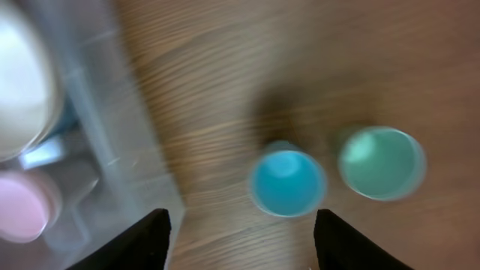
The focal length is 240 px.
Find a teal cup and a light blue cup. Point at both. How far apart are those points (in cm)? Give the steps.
Teal cup: at (382, 162), depth ≈ 29.3 cm
Light blue cup: at (287, 175), depth ≈ 33.2 cm
Offset across the image ≈ 11.0 cm
Depth offset = 33.2 - 29.3 = 3.9 cm
Distance = √(offset across the image² + depth offset²) = √(11.0² + 3.9²) = 11.7 cm
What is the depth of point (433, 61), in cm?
29.4
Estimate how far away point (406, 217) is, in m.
0.341
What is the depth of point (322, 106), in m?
0.317
